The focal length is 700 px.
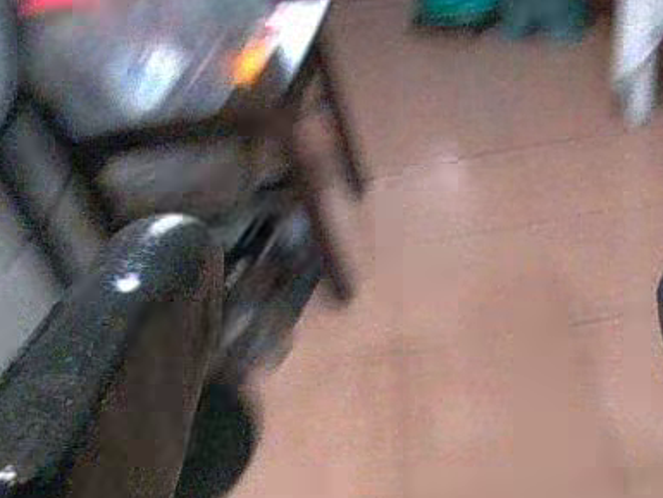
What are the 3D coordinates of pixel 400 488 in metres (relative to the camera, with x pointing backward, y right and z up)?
(-0.951, 0.094, -0.321)

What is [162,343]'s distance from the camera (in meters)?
0.08

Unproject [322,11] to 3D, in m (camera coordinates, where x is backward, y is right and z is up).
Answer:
(-1.228, -0.015, 0.419)

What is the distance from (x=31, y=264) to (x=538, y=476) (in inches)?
32.08

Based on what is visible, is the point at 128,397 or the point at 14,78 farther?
the point at 14,78

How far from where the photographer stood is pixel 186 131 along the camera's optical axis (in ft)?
3.33

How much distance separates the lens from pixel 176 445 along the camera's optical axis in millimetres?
83

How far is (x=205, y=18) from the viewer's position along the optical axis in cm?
94.7

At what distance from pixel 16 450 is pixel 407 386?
3.432ft

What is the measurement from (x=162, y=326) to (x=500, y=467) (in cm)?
93.1

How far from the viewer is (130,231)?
9.4 cm

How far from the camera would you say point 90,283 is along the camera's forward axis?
0.262 feet

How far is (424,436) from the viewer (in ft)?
3.28

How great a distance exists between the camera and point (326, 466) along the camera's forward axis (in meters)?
1.01

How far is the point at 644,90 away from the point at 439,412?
0.86 m

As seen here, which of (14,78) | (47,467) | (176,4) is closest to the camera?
(47,467)

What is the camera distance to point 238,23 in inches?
42.30

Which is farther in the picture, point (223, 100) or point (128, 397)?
point (223, 100)

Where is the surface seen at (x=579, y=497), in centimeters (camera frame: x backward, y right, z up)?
(-87.3, 31.4, -31.5)

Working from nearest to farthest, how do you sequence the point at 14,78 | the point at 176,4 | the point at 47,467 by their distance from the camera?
the point at 47,467
the point at 14,78
the point at 176,4

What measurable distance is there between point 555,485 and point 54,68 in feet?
2.82

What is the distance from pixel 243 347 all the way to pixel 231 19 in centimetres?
50.8

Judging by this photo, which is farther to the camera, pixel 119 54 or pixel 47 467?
pixel 119 54
